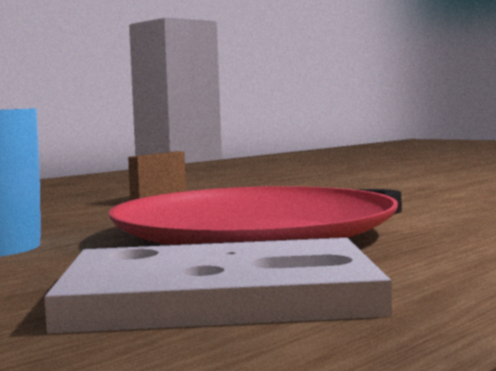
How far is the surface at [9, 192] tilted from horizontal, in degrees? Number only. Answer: 88
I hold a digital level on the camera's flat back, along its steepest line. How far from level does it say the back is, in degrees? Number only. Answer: 83
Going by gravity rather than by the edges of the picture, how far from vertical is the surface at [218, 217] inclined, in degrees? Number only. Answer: 77
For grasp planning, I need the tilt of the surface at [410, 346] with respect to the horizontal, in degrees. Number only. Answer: 0
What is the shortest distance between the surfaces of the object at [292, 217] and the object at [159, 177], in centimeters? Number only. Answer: 10.7
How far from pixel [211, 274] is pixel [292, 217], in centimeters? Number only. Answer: 26.8
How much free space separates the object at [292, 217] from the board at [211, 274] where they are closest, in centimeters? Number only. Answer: 0.7
